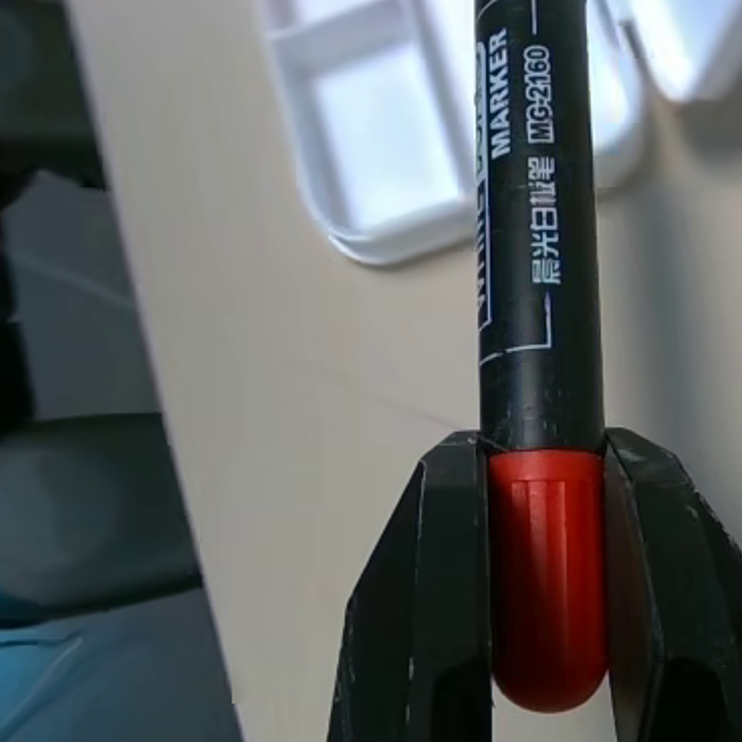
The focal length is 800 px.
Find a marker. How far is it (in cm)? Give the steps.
Position in the image: (537, 220)
Opposite edges: (478, 321), (597, 319)
Span in pixels = √((597 - 478)² + (321 - 319)²) = 119 px
Physical span ≈ 1.8 cm
Distance = focal length × physical span / span in pixels = 800 × 1.8 / 119 = 12.1 cm
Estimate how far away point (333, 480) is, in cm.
20.1
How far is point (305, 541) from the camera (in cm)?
20.0
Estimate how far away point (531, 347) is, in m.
0.12
